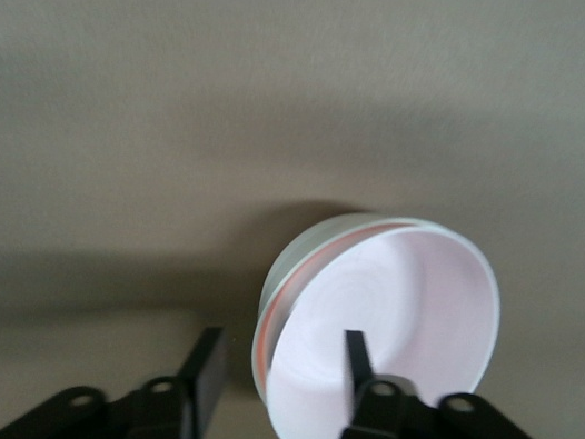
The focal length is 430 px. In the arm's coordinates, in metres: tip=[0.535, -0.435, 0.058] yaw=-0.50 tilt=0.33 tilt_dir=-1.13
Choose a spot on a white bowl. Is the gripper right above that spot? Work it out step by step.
White bowl: at (309, 248)
Spot straight below the gripper: (279, 360)
Error right in the picture ~ 0.018 m
Error up in the picture ~ 0.038 m
Picture right, in the arm's axes = (cos(yaw), sin(yaw)) = (cos(-0.50), sin(-0.50)) = (0.878, -0.479)
Picture up, in the arm's axes = (-sin(yaw), cos(yaw)) = (0.479, 0.878)
Move = error right * picture right + error up * picture up = 0.018 * (0.878, -0.479) + 0.038 * (0.479, 0.878) = (0.034, 0.025) m
Goal = tip + move = (0.535, -0.435) + (0.034, 0.025) = (0.569, -0.410) m
Length of the move = sqrt(0.034**2 + 0.025**2) = 0.042 m
Lined up (within 0.02 m)? 0.042 >= 0.02, so no
